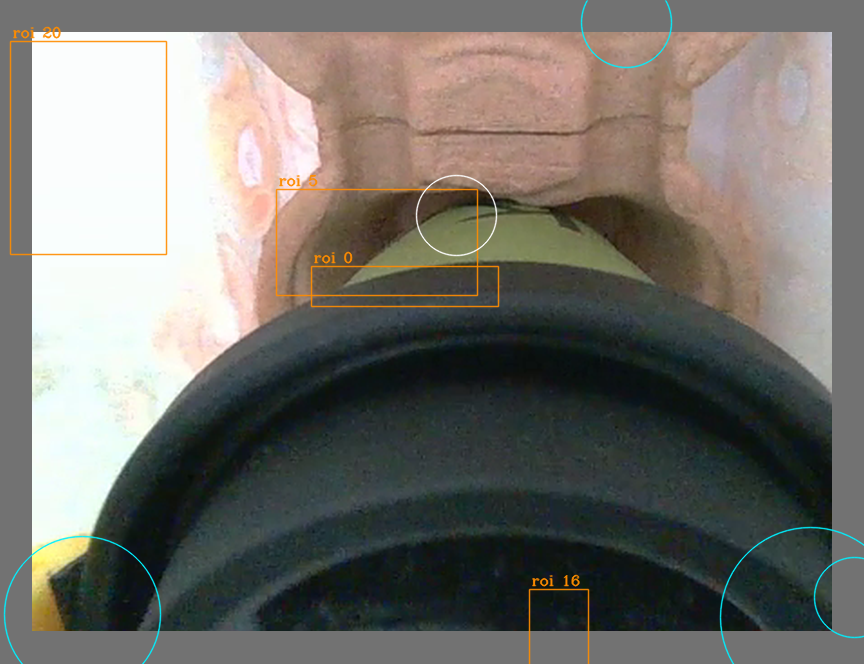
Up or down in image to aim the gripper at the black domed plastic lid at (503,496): up
